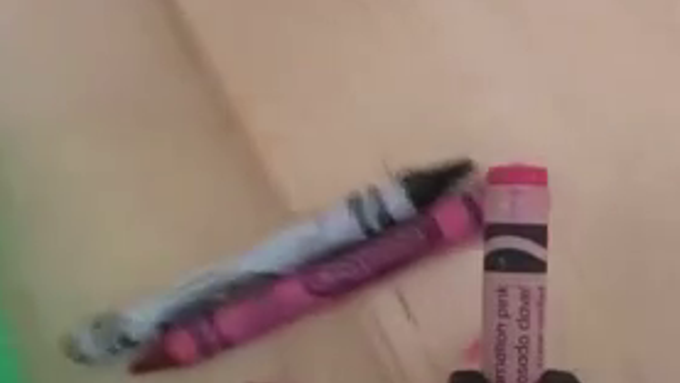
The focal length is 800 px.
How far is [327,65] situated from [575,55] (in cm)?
4.9

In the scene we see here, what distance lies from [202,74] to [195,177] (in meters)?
0.021

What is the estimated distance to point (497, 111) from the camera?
0.150 m

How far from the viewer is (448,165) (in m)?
0.151

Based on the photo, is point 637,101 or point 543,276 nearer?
point 543,276

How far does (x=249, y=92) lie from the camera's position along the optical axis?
6.65 inches

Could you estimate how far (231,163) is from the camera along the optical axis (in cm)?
16.9

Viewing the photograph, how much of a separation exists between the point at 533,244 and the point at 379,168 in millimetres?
59

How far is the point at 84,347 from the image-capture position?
171 millimetres

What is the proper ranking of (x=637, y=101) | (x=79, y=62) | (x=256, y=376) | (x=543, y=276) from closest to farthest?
1. (x=543, y=276)
2. (x=637, y=101)
3. (x=256, y=376)
4. (x=79, y=62)

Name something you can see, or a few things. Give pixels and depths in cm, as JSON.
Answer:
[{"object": "pink crayon", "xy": [514, 310], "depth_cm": 10.2}]

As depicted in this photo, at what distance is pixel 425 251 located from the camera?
0.148 m

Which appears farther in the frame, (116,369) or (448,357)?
(116,369)

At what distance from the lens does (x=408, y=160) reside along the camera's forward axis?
0.155 meters

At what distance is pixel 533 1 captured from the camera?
0.150 metres

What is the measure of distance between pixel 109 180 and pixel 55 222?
16mm

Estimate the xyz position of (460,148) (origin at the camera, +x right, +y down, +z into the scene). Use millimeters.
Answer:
(23, -8, 152)

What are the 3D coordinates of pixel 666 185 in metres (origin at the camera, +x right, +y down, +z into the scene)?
(0.059, -0.001, 0.138)
